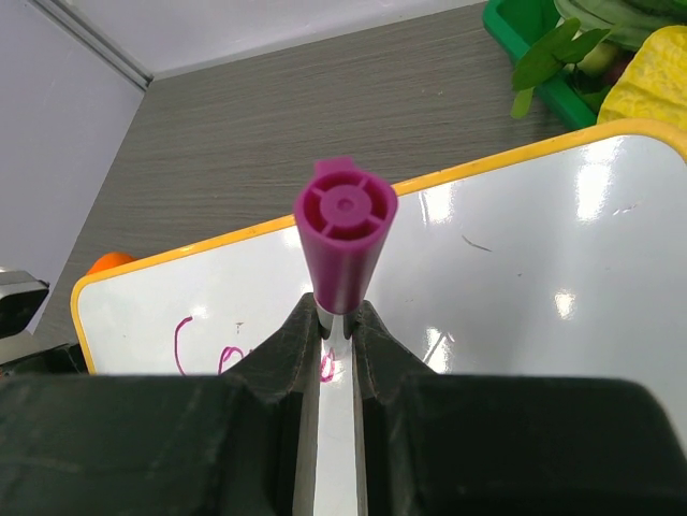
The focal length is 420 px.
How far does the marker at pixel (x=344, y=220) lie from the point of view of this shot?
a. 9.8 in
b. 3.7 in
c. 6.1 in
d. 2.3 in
d
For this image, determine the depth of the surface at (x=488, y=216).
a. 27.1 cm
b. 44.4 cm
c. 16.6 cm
c
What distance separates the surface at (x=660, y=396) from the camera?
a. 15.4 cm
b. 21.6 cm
a
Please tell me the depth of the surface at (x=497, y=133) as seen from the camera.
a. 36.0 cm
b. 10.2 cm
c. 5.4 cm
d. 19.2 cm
a
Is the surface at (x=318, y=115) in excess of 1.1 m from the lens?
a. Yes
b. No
b
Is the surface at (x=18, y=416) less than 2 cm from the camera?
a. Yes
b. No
b
